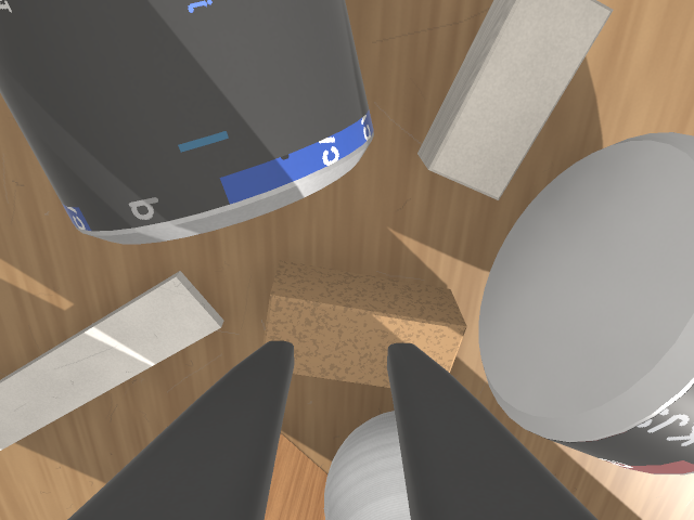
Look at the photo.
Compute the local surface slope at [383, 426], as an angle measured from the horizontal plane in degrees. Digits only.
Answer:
74
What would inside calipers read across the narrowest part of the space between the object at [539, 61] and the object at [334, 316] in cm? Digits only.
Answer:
4.2
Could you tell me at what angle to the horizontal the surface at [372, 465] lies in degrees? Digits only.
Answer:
77
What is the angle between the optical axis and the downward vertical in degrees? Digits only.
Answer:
26
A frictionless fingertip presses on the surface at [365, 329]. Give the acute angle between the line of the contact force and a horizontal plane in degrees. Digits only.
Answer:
90
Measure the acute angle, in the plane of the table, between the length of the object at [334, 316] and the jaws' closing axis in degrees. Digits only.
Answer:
10
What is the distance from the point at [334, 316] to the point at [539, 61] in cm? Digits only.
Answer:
9.3
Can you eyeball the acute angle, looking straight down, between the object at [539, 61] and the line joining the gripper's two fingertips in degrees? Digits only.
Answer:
68
